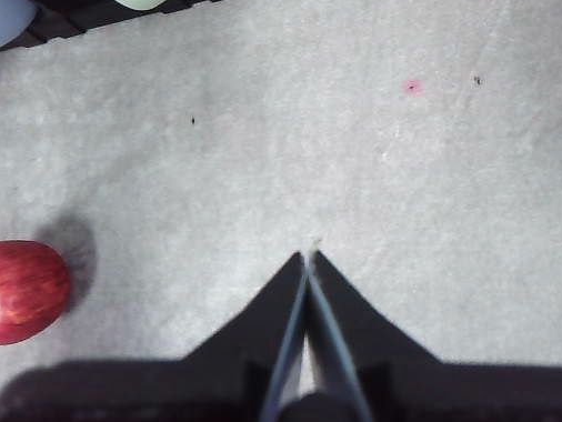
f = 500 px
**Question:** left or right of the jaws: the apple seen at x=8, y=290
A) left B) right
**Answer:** A

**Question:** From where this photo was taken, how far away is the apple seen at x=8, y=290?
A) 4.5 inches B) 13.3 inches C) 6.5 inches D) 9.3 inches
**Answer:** B

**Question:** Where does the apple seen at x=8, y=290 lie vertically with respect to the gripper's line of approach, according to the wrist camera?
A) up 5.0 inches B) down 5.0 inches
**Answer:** B

